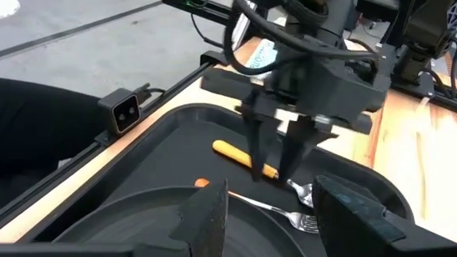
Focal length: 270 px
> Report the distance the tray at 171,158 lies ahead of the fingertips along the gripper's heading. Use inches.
8.9 in
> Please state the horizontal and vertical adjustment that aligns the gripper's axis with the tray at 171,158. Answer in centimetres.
11.1 cm to the left and 9.1 cm down
